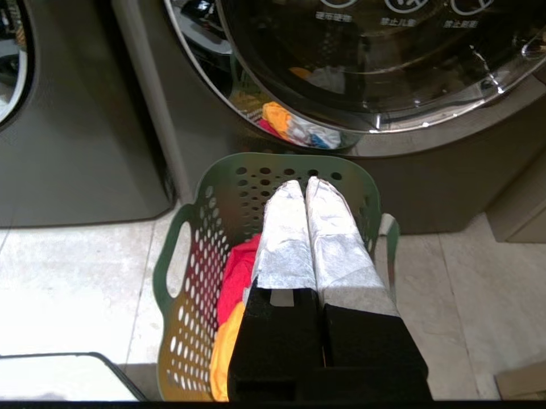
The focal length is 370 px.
- camera depth of the clothes at (x=235, y=284): 692 mm
- Euclidean distance the clothes at (x=235, y=284) to the surface at (x=143, y=35): 441 mm
- the surface at (x=435, y=247) camera distance: 832 mm
- dist the surface at (x=203, y=155) to the surface at (x=410, y=37): 359 mm
- the surface at (x=99, y=145) z distance from camera: 630 mm
- the surface at (x=203, y=155) camera range: 624 mm
- camera-to-surface at (x=410, y=37) distance: 429 mm
- range the surface at (x=474, y=116) to the surface at (x=454, y=314): 438 mm
